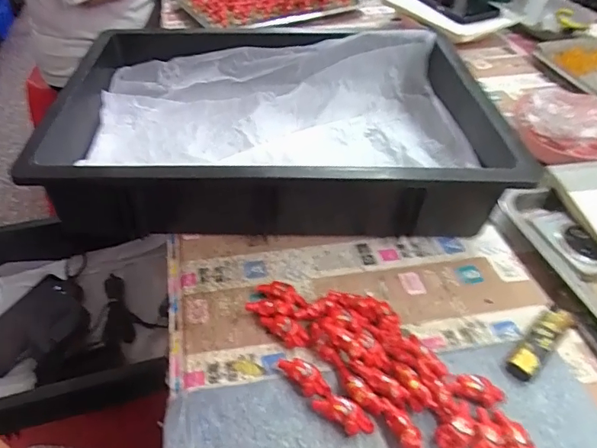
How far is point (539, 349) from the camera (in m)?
0.355
